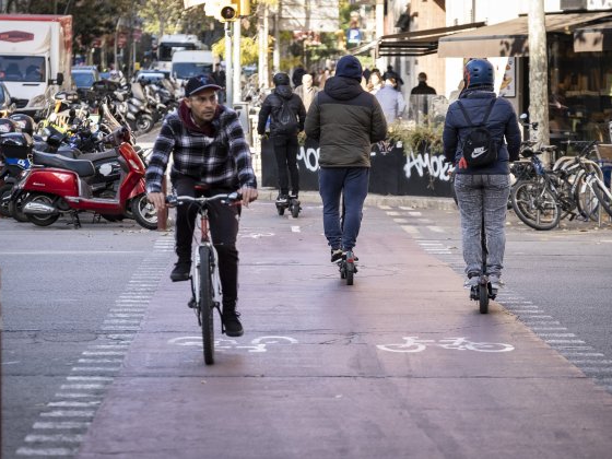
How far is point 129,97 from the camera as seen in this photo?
144 ft

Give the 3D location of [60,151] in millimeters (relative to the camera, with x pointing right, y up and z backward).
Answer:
(-3187, 1015, -20161)

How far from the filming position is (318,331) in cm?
1022

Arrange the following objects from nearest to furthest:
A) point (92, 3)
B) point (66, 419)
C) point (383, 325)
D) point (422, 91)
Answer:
point (66, 419) < point (383, 325) < point (422, 91) < point (92, 3)

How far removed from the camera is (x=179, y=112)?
30.3 feet

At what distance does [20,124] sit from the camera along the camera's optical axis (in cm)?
2249

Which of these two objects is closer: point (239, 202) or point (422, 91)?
point (239, 202)

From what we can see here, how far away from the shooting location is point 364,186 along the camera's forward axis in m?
13.1

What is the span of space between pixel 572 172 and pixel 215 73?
33.2 meters

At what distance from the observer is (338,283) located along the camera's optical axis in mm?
12978

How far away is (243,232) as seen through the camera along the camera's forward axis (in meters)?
18.0

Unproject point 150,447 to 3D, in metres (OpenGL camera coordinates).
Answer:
(-0.67, -0.94, -6.72)

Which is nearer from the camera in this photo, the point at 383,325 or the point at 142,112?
the point at 383,325

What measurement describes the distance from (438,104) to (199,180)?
1458 centimetres

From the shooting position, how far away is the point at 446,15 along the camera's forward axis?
148 ft

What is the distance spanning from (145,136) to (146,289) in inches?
1232

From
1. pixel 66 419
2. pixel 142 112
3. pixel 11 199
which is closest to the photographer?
pixel 66 419

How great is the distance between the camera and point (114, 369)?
8.69 metres

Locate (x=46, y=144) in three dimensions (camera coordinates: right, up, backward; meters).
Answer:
(-3.41, 1.11, -20.39)

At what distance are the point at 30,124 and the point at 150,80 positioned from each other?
35.1 metres

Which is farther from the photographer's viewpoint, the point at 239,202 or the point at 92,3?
the point at 92,3

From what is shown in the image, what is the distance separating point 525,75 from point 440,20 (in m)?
18.0

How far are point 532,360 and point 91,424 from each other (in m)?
3.08
